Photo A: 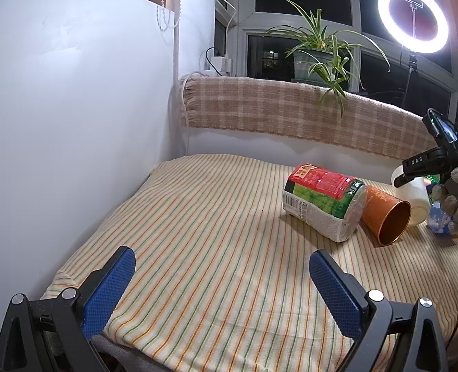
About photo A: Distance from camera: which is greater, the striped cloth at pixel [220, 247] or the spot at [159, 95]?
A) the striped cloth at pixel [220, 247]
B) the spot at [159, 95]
B

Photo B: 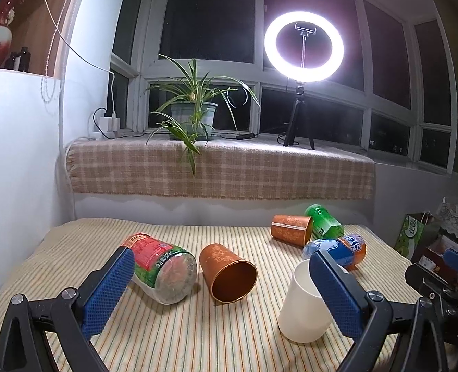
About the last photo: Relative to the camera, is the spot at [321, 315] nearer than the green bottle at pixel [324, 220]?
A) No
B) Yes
B

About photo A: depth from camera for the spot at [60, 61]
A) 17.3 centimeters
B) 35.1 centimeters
A

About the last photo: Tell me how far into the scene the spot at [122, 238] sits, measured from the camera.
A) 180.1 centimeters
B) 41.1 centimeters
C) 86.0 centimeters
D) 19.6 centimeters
B

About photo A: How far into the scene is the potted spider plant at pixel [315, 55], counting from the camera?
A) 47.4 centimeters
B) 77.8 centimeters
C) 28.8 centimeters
A

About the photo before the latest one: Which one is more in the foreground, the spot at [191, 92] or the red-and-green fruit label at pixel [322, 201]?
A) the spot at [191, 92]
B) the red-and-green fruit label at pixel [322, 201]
B

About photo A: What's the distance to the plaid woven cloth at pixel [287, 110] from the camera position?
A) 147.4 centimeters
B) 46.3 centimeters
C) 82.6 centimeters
B

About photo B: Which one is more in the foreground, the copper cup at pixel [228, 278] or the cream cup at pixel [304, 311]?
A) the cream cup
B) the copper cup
A

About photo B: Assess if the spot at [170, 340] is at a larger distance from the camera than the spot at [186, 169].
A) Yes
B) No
B

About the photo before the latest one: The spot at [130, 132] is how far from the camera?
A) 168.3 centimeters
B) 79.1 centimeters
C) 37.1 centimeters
C

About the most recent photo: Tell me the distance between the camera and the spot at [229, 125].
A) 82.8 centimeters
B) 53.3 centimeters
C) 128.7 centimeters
C

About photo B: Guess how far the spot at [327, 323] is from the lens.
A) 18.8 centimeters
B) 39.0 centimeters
A

